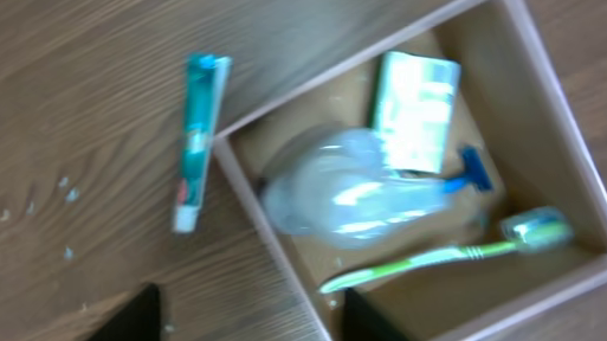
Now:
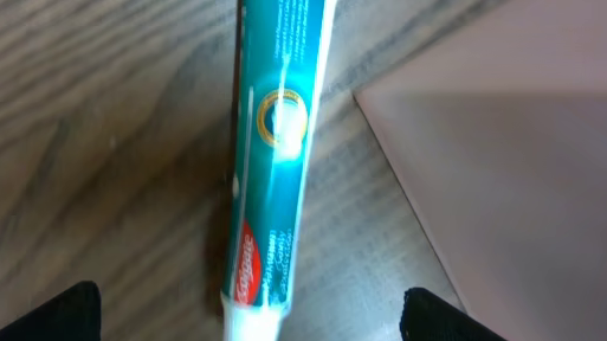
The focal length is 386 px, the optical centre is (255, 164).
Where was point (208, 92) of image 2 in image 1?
[176, 128]
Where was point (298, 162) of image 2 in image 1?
[202, 155]
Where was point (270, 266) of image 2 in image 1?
[191, 191]
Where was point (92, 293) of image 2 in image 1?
on the gripper
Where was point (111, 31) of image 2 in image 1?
[142, 104]
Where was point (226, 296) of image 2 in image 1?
[176, 204]
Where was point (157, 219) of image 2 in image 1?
[154, 176]
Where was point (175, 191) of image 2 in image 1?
[162, 165]
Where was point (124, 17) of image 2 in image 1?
[147, 99]
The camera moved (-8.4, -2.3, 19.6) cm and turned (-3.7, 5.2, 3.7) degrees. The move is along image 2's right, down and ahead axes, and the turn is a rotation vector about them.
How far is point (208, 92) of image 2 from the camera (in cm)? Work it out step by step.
Same point in image 1: (176, 128)
Lens distortion: small
Corrected for the turn = (176, 128) rotated by (3.7, -5.2, -3.7) degrees = (135, 108)
Parallax in x = 135 - 208 = -73 px
Pixels from centre = 135 - 255 = -120 px
Depth = (focal length · move right - pixels from centre · move ahead) / parallax = (386 · (-8.4) - (-120) · 19.6) / (-73) = (-3242.4 - (-2352)) / (-73) = -890.4 / (-73) = 12.2 cm
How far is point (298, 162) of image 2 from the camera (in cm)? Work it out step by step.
Same point in image 1: (202, 155)
Lens distortion: small
Corrected for the turn = (202, 155) rotated by (3.7, -5.2, -3.7) degrees = (164, 134)
Parallax in x = 164 - 298 = -134 px
Pixels from centre = 164 - 255 = -91 px
Depth = (focal length · move right - pixels from centre · move ahead) / parallax = (386 · (-8.4) - (-91) · 19.6) / (-134) = (-3242.4 - (-1783.6)) / (-134) = -1458.8 / (-134) = 10.9 cm
